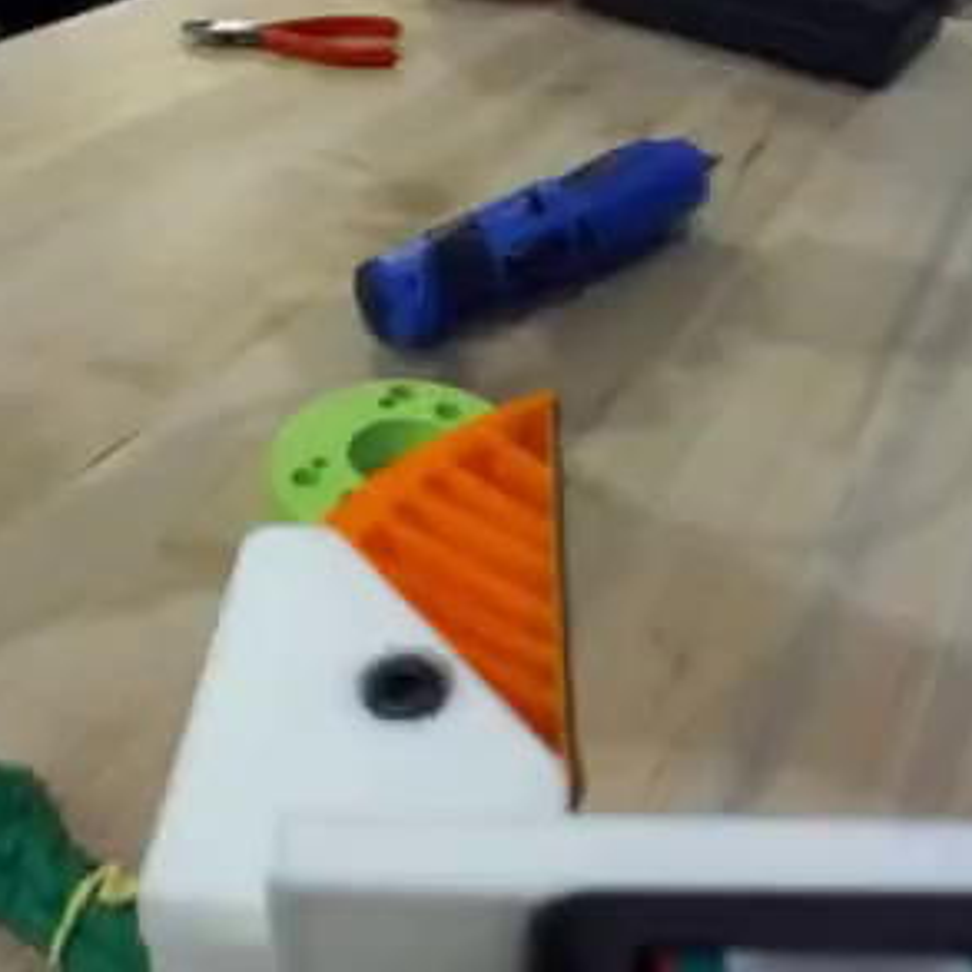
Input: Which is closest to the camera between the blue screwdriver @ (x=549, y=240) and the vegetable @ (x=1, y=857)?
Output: the vegetable
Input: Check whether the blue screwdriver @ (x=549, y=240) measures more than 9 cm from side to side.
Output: no
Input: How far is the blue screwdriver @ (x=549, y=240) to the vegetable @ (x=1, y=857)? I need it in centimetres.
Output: about 31.8 cm
